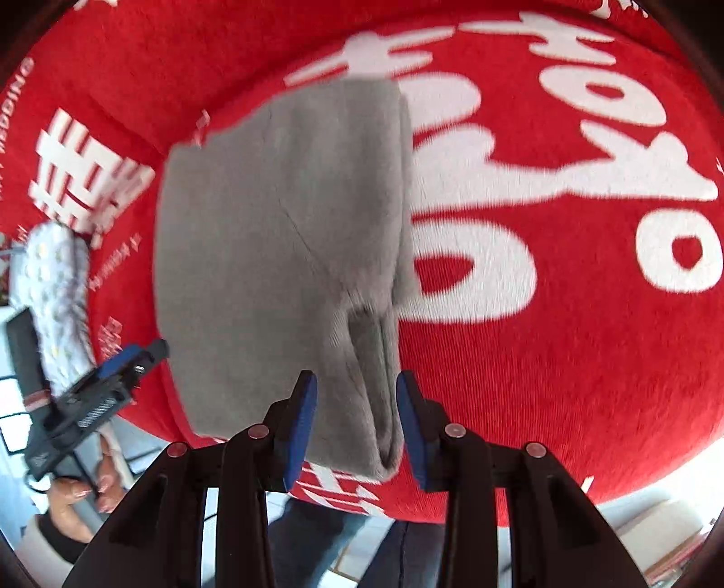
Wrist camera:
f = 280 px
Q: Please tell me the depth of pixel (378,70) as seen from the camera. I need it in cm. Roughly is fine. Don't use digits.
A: nineteen centimetres
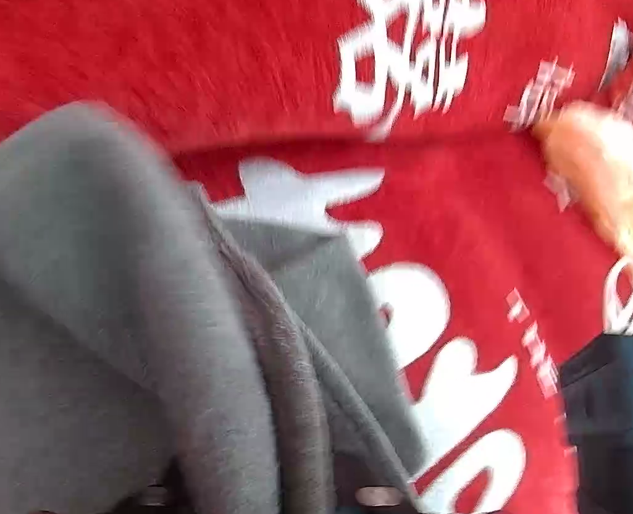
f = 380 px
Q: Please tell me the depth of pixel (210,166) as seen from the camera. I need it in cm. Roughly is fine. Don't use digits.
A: twenty-three centimetres
